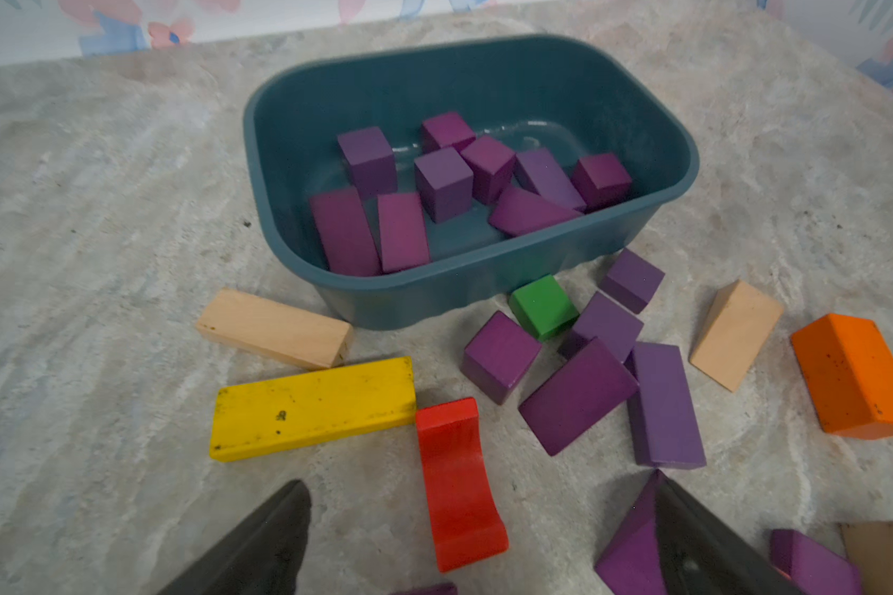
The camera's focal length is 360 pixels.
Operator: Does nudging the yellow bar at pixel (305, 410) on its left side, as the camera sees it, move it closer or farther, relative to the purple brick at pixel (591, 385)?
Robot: closer
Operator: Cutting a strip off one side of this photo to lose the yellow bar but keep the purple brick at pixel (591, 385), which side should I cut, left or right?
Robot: left
